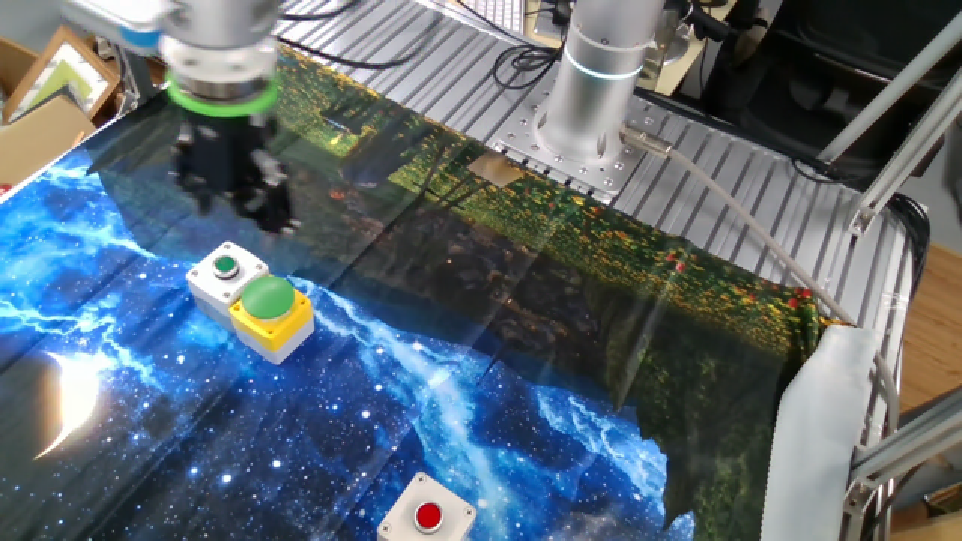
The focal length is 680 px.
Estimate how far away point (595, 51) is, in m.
0.992
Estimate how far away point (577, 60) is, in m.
1.023
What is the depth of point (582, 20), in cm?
98.0
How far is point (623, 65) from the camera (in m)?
1.004
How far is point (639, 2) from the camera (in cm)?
92.3
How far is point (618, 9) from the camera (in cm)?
93.4
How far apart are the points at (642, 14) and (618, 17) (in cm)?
3.3
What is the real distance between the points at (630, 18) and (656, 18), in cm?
4.8
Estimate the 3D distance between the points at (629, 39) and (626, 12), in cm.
4.4
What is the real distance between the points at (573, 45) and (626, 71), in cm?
8.7
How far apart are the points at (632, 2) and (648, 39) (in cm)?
8.3
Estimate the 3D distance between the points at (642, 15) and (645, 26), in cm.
2.2
